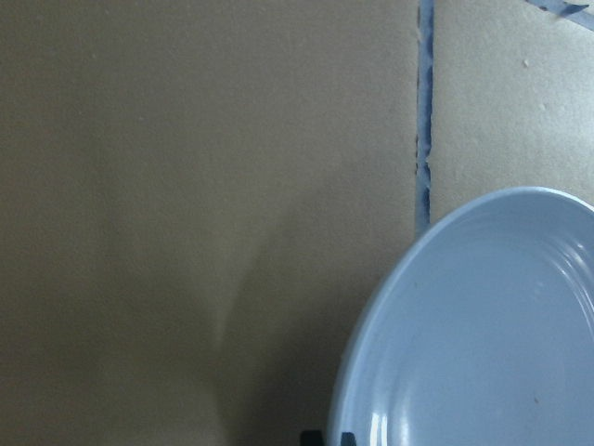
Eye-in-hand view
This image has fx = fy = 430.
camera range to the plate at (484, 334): 204 mm.
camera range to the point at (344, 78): 187 mm.
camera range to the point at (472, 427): 200 mm.
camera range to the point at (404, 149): 204 mm.
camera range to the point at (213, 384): 161 mm.
